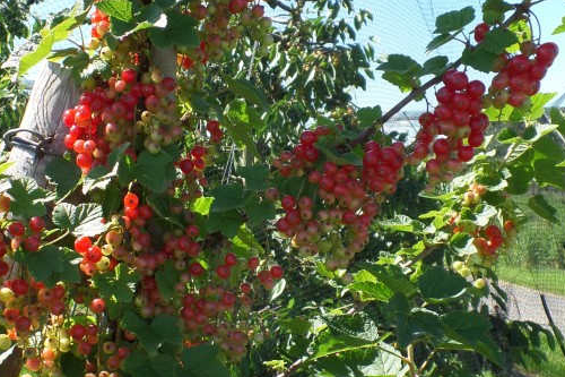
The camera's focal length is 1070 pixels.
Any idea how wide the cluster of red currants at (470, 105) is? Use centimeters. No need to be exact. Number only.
5
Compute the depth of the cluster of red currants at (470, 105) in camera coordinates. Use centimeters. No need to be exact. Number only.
78
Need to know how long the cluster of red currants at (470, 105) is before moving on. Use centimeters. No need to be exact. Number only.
13
